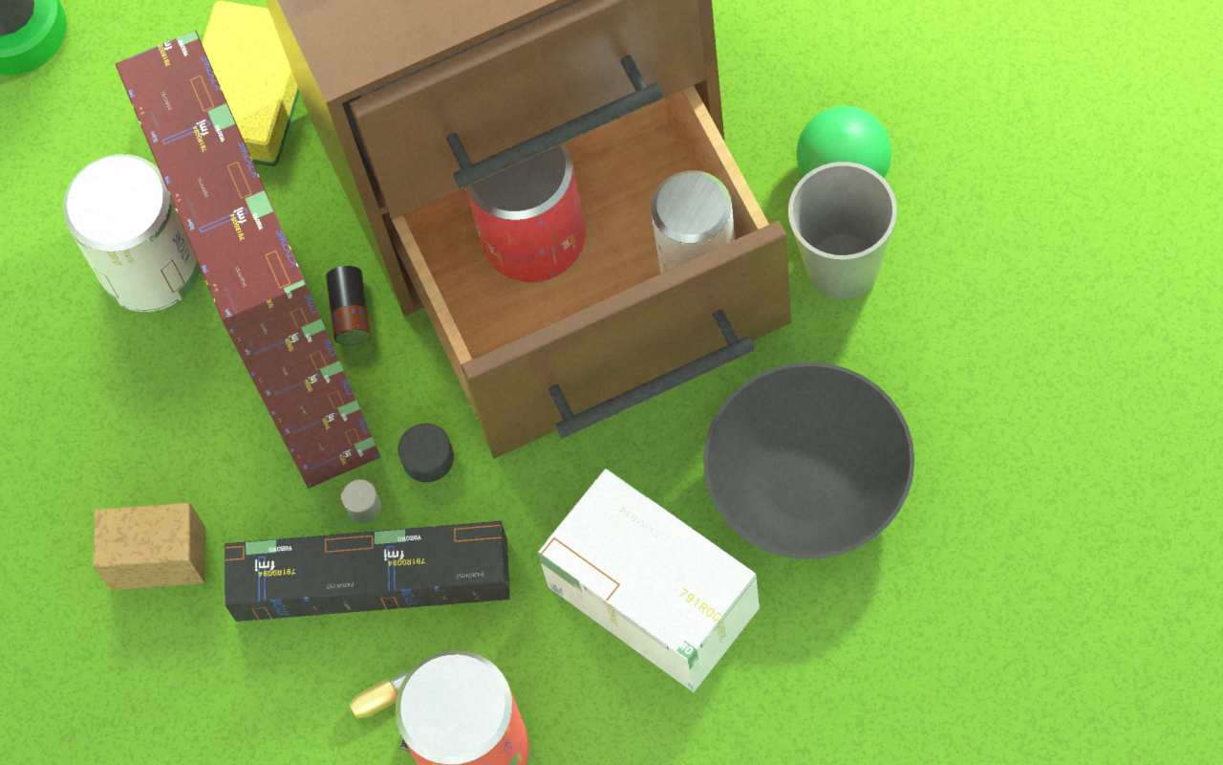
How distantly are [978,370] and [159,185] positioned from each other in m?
0.577

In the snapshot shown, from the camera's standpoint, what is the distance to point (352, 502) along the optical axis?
1.923 m

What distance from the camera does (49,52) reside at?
6.863 ft

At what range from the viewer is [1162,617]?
1872 millimetres

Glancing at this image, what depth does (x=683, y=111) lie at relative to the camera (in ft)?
6.377

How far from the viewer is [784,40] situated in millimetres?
2060

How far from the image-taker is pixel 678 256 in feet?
6.137

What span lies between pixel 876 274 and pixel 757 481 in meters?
0.170

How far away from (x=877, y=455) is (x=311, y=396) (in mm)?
387

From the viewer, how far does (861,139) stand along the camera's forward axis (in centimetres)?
195.3

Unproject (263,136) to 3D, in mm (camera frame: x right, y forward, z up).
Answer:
(-249, 2022, 176)

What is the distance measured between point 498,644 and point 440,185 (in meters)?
0.314

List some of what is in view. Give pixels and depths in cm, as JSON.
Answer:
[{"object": "can", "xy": [530, 217], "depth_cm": 189.0}]

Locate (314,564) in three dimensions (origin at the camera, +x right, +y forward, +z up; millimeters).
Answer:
(-199, 1893, -122)

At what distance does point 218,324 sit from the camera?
2.009 m

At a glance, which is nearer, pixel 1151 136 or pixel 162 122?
pixel 162 122
